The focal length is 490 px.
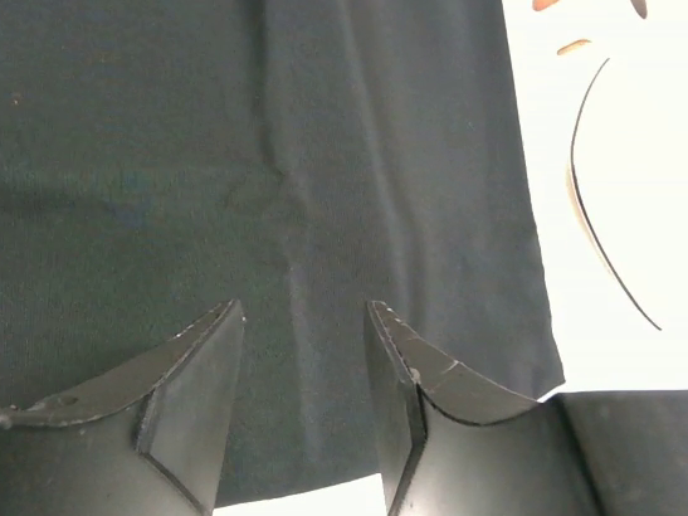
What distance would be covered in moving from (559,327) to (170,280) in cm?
31.8

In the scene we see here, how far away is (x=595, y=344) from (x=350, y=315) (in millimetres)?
296

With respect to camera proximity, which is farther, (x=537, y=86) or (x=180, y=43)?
(x=537, y=86)

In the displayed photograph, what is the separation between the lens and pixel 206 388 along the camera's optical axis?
10.8 centimetres

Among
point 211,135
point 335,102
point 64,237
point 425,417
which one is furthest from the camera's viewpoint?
point 335,102

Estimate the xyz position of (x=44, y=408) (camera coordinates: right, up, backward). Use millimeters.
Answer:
(-44, -22, -70)

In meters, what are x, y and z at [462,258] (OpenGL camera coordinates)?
(0.076, 0.000, -0.319)

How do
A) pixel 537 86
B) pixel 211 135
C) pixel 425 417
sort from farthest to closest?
pixel 537 86 > pixel 211 135 > pixel 425 417

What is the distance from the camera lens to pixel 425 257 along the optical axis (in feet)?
0.966

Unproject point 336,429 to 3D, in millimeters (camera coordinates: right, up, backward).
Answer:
(-4, -82, -236)

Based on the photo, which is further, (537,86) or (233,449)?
(537,86)

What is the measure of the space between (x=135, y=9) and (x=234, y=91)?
0.049 meters

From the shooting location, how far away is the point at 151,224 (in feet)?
0.647

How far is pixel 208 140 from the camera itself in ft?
0.673

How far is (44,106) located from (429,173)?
8.63 inches

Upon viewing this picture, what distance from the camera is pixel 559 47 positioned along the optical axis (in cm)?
50.6

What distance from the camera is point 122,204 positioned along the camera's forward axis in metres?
0.191

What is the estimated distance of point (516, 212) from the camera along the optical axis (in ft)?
1.207

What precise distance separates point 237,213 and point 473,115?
22.2 cm

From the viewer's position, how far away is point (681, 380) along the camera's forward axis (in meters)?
0.561

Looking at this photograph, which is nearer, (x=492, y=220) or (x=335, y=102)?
(x=335, y=102)

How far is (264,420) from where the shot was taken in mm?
211

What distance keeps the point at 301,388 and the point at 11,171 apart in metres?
0.144
